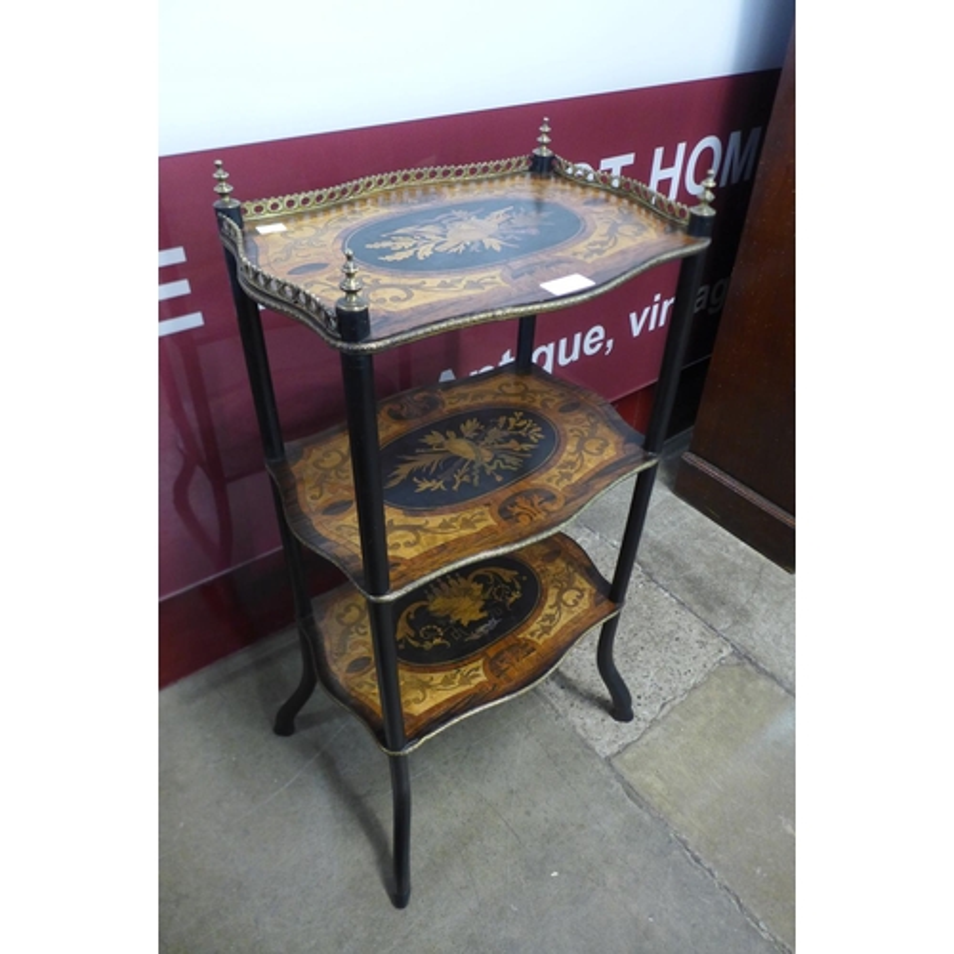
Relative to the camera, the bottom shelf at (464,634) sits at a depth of 109.5 centimeters.
